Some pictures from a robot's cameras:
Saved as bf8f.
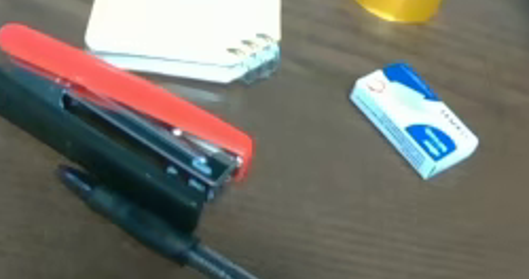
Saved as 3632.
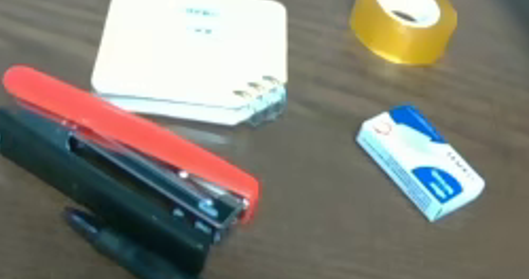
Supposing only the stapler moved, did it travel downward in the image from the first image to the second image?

yes

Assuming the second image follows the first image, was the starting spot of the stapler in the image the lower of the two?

no

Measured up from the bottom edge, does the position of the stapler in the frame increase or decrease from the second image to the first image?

increase

